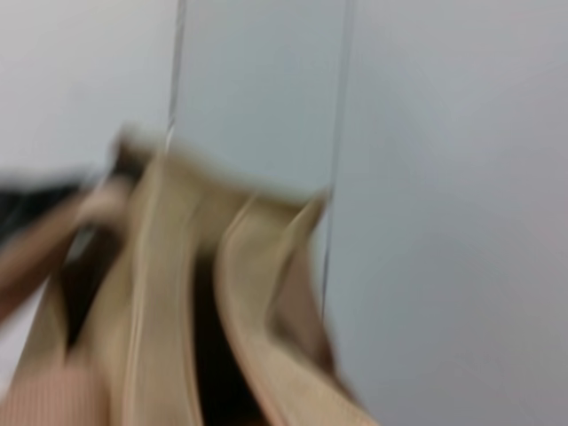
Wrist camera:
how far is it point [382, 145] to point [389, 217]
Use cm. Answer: 9.5
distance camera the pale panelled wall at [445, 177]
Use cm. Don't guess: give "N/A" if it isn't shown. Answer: 62.8
